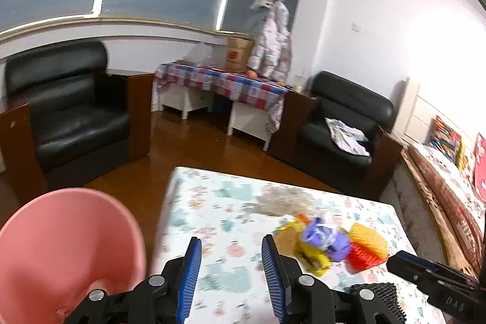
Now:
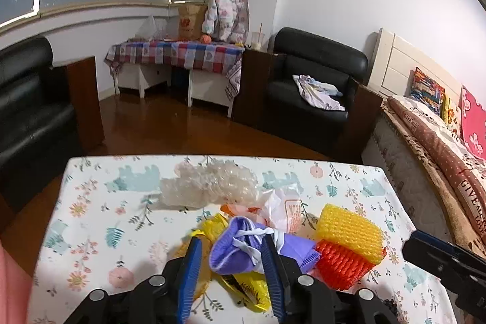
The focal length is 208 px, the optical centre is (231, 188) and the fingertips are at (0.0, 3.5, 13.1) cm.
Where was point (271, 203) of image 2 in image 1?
[328, 215]
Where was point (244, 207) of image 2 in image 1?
[311, 216]
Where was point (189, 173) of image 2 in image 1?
[278, 192]
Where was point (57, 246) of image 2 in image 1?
[183, 227]
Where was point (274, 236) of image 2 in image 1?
[332, 229]
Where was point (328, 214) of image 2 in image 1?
[355, 227]
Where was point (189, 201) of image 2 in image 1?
[278, 210]
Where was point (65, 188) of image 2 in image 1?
[179, 188]
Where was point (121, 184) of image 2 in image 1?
[226, 193]
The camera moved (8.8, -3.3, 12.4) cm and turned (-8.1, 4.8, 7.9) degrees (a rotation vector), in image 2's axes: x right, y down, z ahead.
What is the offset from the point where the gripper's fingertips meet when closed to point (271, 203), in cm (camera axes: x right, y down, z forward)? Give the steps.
Same point in image 1: (328, 215)
Lens distortion: too large to triangulate
Depth by eye ≈ 18.0 cm
Right of the camera = (x − centre x) × depth ÷ focal length = (271 − 231) × 18.0 ÷ 208 = 3.5 cm
Down from the camera = (y − centre y) × depth ÷ focal length = (203 − 188) × 18.0 ÷ 208 = 1.3 cm
From the fingertips = (right, down, depth) − fingertips = (3.5, 1.3, 18.0) − (0.0, 3.5, 13.1) = (3.5, -2.2, 4.9) cm
Would closing now pinch that exact spot? no
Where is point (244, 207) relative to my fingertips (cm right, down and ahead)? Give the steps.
Same point in image 1: (311, 216)
Lens distortion: too large to triangulate
Depth by eye ≈ 18.5 cm
Right of the camera = (x − centre x) × depth ÷ focal length = (244 − 231) × 18.5 ÷ 208 = 1.2 cm
Down from the camera = (y − centre y) × depth ÷ focal length = (207 − 188) × 18.5 ÷ 208 = 1.7 cm
From the fingertips = (right, down, depth) − fingertips = (1.2, 1.7, 18.5) − (0.0, 3.5, 13.1) = (1.2, -1.8, 5.4) cm
Would closing now pinch that exact spot? no
